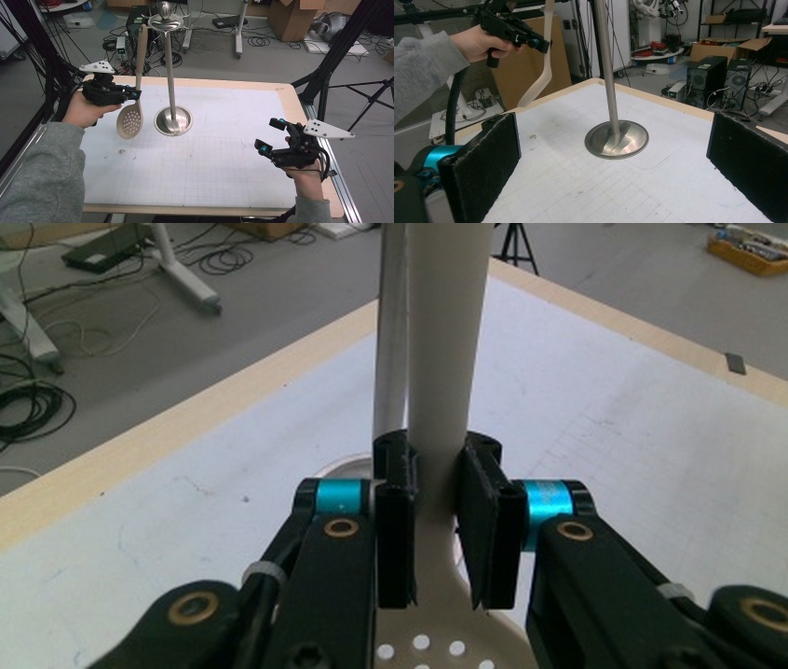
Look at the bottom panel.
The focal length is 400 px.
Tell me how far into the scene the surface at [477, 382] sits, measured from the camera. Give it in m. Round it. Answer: The depth is 0.48 m.
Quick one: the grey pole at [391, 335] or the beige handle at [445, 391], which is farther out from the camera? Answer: My answer is the grey pole.
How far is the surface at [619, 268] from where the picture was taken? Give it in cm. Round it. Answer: I'd estimate 223 cm.
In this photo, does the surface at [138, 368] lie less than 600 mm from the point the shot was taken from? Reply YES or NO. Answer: NO
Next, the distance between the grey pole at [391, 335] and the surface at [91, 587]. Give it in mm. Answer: Around 286 mm.
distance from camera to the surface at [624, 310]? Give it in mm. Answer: 1927 mm from the camera.
